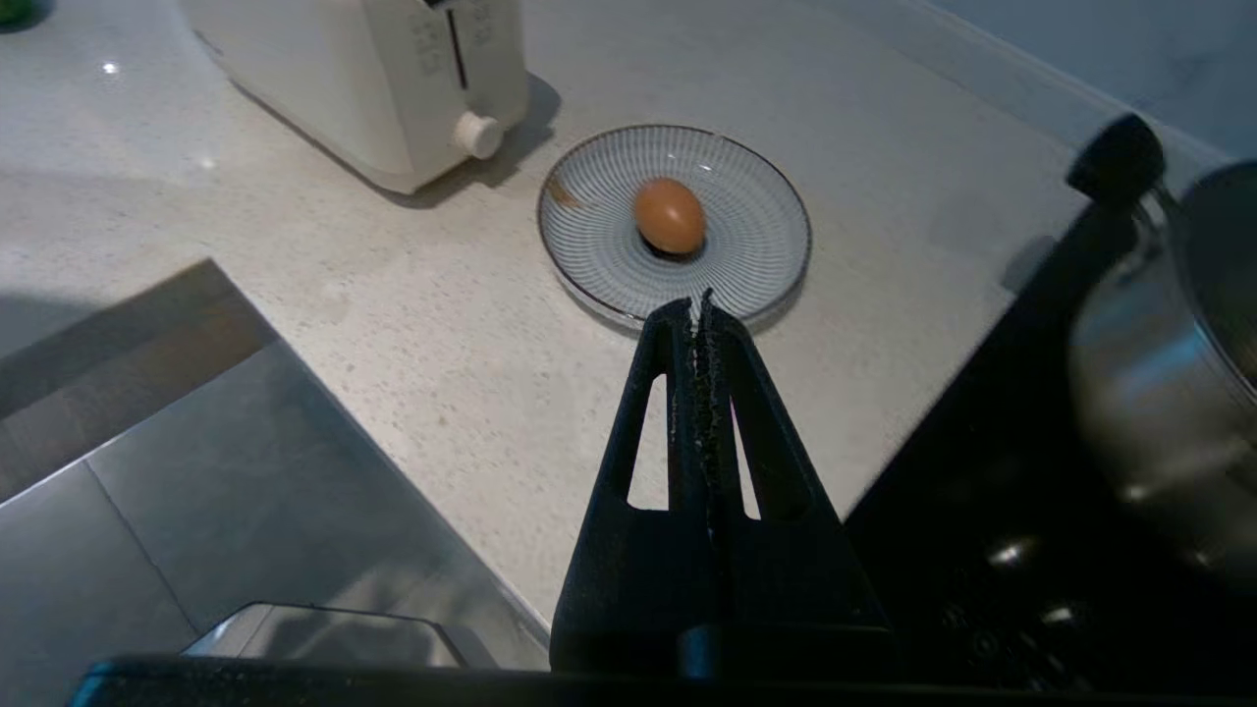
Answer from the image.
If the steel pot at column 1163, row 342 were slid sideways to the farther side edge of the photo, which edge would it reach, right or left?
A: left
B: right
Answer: A
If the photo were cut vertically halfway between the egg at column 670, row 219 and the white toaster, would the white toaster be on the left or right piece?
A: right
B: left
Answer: B
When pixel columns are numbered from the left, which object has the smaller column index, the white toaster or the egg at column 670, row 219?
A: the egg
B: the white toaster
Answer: B
